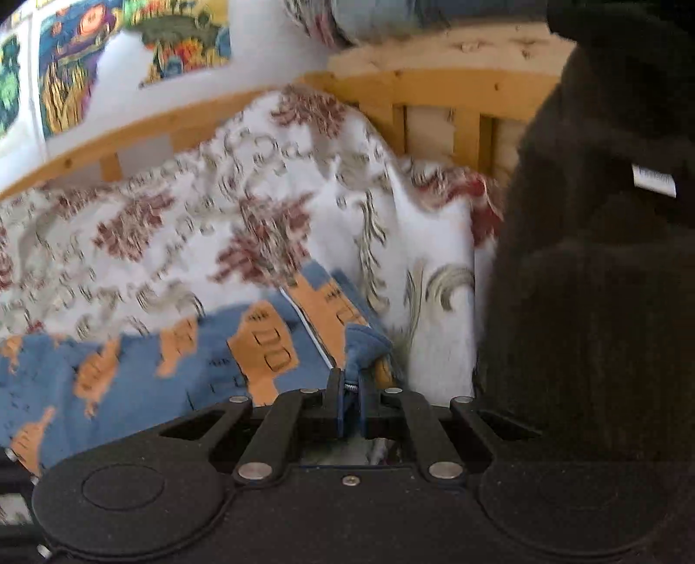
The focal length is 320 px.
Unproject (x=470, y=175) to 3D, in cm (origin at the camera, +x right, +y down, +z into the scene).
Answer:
(8.6, -9.0, 21.4)

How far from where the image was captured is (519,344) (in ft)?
0.350

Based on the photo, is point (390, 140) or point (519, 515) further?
point (390, 140)

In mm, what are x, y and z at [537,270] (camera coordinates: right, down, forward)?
(73, -11, 113)

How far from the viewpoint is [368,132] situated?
1.412 feet

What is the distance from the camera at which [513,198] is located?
0.158m

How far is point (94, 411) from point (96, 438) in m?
0.025

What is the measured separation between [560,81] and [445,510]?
0.242 meters

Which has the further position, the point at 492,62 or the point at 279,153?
the point at 279,153

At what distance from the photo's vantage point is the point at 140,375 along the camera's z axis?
215 mm

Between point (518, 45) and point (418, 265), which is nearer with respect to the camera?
point (418, 265)

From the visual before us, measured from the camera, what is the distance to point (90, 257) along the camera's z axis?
381mm

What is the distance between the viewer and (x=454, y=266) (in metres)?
0.148

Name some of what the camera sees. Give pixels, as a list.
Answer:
- wall pictures (70,65)

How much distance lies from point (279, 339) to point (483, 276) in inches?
5.45

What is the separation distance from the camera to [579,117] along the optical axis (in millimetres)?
134

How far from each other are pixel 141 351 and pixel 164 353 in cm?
3.1

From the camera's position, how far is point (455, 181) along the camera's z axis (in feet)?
0.675
